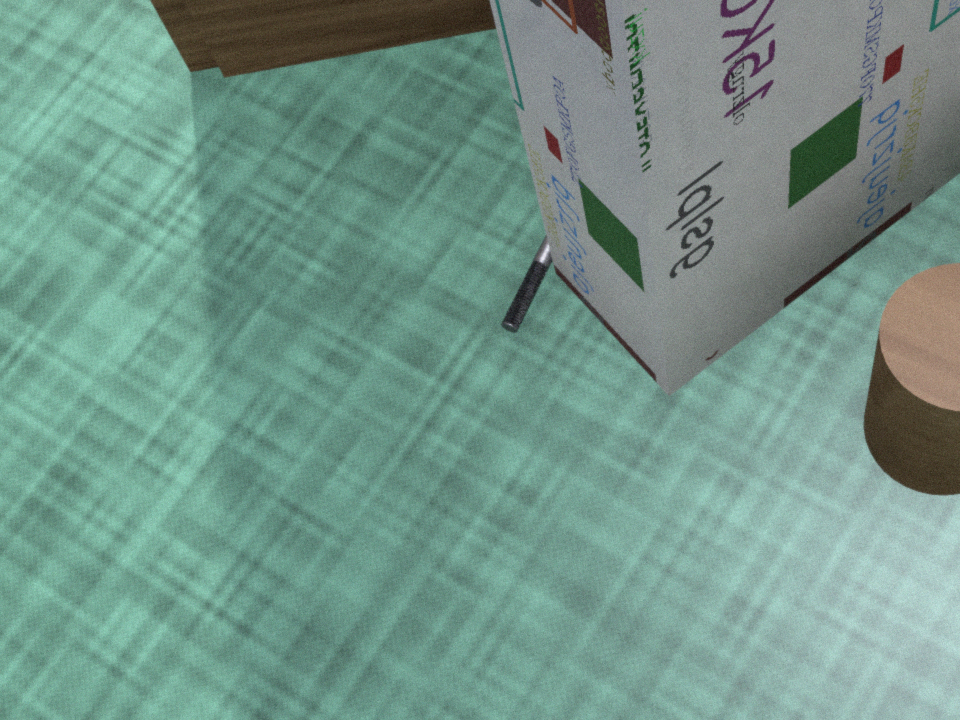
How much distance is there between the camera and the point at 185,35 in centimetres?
35.8

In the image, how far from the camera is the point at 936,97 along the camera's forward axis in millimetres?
286

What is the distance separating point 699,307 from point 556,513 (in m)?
0.052

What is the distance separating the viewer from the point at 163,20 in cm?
35.2

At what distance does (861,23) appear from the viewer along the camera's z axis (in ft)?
0.802

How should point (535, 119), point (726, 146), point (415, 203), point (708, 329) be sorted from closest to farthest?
1. point (726, 146)
2. point (535, 119)
3. point (708, 329)
4. point (415, 203)

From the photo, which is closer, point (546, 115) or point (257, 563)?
point (546, 115)

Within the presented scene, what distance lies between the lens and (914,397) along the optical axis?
262mm

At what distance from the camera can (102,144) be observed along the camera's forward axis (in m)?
0.365

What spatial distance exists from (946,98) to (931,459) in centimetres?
7.0

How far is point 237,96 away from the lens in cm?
36.5

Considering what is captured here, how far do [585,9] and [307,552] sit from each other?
0.143m

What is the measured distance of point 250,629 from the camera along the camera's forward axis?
1.005 feet

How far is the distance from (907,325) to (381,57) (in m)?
0.154

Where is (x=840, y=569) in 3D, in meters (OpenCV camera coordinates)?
(0.070, 0.041, 0.292)

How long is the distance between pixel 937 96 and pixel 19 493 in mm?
208

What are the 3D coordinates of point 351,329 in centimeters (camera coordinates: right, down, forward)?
(-2.8, -0.7, 33.2)

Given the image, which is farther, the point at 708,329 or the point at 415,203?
the point at 415,203

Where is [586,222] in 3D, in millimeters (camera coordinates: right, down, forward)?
(20, -26, 281)

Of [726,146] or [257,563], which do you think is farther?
[257,563]

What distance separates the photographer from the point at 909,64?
267 mm

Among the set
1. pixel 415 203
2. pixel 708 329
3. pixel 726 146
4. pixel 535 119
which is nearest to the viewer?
pixel 726 146

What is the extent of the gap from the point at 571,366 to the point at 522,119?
0.066 m
